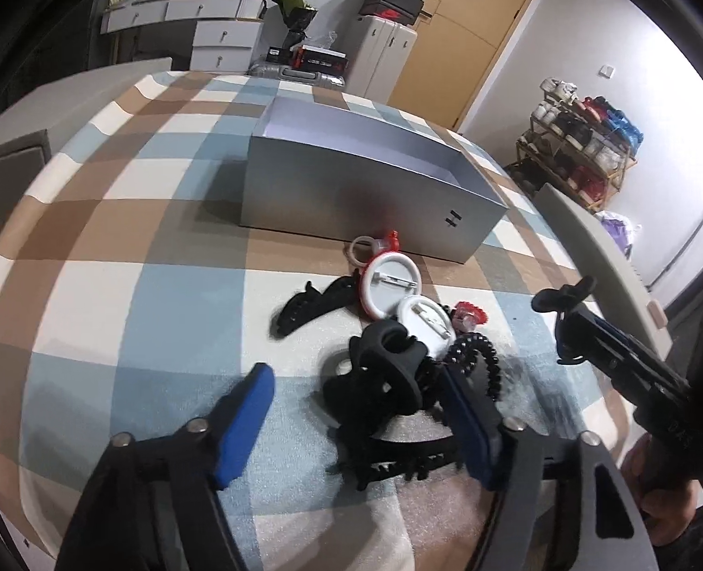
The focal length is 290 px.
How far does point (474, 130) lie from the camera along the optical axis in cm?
205.2

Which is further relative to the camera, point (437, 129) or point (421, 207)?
point (437, 129)

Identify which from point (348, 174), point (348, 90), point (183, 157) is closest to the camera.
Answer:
point (348, 174)

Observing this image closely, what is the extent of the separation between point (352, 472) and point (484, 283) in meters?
0.183

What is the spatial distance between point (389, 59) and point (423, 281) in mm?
1604

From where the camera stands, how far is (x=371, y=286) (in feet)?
0.508

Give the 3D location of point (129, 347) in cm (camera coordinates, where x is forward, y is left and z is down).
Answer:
(10.3, 10.6, 2.8)

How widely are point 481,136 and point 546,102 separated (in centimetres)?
87.9

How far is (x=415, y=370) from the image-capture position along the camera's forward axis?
11.0cm

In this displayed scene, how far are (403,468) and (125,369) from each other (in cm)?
13.4

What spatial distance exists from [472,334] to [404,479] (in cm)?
8.7

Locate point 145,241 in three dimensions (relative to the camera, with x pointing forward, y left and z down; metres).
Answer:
(0.141, 0.127, -0.028)

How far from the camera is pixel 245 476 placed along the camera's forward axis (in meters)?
0.090

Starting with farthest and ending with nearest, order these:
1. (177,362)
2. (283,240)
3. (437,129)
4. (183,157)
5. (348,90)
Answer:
(348,90)
(437,129)
(183,157)
(283,240)
(177,362)

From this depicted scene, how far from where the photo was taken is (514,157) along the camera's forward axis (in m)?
1.696

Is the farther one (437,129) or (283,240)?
(437,129)

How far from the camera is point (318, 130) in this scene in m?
0.215

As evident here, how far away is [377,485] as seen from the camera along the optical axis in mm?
103

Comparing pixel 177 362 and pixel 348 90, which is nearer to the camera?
pixel 177 362

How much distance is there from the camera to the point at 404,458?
10.8 centimetres

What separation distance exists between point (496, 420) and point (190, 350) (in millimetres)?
128

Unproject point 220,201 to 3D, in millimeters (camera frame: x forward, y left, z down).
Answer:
(182, 93, -61)

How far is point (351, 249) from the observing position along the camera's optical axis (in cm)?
18.6
